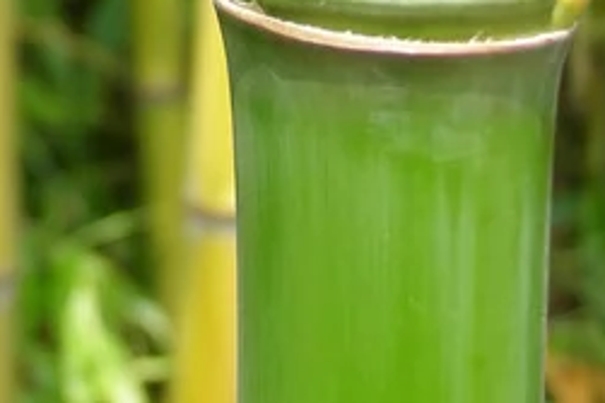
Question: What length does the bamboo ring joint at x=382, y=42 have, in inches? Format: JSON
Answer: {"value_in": 2.5}

